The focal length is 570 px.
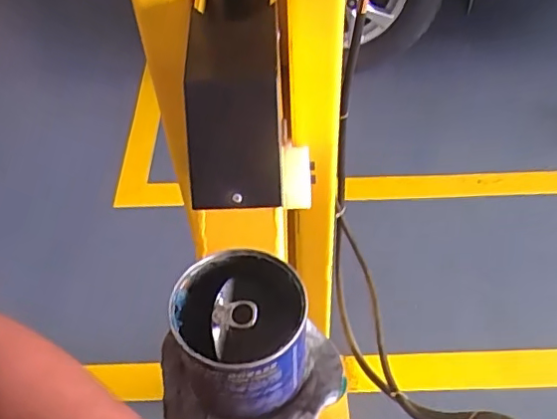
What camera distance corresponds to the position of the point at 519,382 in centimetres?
152.9

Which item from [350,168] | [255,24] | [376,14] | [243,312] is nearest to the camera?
[243,312]

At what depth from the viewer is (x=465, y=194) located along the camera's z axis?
1939 millimetres

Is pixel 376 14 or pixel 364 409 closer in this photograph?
pixel 364 409

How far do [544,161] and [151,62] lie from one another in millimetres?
2202

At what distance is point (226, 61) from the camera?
61.1 cm

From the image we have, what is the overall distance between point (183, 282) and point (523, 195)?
1.736 meters

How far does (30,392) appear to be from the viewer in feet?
1.137

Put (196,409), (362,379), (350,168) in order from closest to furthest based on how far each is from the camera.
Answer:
(196,409)
(362,379)
(350,168)

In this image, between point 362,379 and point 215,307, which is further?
point 362,379

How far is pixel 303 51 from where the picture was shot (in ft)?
2.877

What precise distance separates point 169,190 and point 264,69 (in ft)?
4.622

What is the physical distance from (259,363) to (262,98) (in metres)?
0.324

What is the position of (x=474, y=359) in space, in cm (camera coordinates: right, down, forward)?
(53.7, 41.1, 155.6)

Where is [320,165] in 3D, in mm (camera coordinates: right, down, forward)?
(55, -57, 740)

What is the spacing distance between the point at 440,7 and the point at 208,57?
171.1 cm

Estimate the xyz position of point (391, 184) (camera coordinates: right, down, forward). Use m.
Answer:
(0.389, -0.086, 1.963)

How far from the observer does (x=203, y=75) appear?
634mm

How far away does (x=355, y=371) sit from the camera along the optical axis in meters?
1.469

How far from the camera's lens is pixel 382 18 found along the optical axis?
2.142 m

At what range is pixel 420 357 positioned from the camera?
1.550m

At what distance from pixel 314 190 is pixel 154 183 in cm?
135.9
